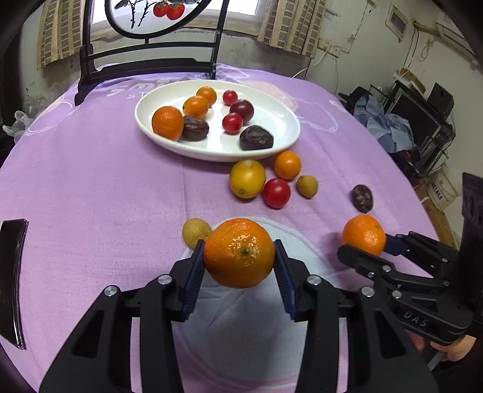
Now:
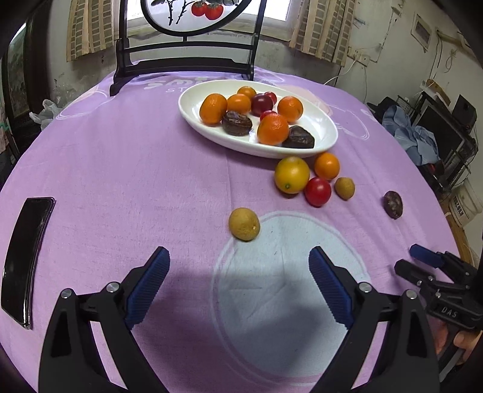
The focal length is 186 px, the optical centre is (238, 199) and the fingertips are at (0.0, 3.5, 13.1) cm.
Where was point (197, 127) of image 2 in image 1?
[152, 137]
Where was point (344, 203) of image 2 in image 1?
[307, 202]
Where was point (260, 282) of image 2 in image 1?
[218, 291]
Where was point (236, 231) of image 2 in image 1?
[189, 243]
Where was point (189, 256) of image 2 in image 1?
[148, 269]
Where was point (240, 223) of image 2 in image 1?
[192, 235]
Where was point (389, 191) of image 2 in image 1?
[357, 185]
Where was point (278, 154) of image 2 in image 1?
[234, 158]
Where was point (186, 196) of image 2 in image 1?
[142, 208]
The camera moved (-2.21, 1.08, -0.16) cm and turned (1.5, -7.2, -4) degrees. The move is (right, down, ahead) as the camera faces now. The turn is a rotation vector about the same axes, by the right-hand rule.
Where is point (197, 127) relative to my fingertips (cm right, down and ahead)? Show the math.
Match in image 1: (152, 137)
Lens distortion: too large to triangulate
Depth by eye ≈ 19.7 cm
Right of the camera ≈ -4.7 cm
Down from the camera ≈ -8.2 cm
From the fingertips = (right, down, depth) - fingertips = (-4.7, -8.2, 19.7) - (0.0, 3.5, 13.1) = (-4.7, -11.7, 6.6) cm
If I closed now, would that point be between the fingertips? no
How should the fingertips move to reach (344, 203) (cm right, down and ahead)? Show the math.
Match in image 1: (307, 202)
Lens distortion: large, but it has little effect on this depth
Corrected for the turn = (307, 202) rotated by (-1.5, 7.2, 4) degrees = (335, 213)
Shift in y = 213 - 203 = 10 px
Pixels from centre = 213 - 199 = 14 px
Depth = (focal length * move down - pixels from centre * move ahead) / shift = (186 * 1.08 - 14 * (-0.16)) / 10 = (200.88 - (-2.24)) / 10 = 203.12 / 10 = 20.3 cm
Right of the camera ≈ 13.0 cm
Down from the camera ≈ 0.5 cm
From the fingertips = (right, down, depth) - fingertips = (13.0, 0.5, 20.3) - (0.0, 3.5, 13.1) = (13.0, -3.0, 7.2) cm
If I closed now, would that point be between the fingertips? no
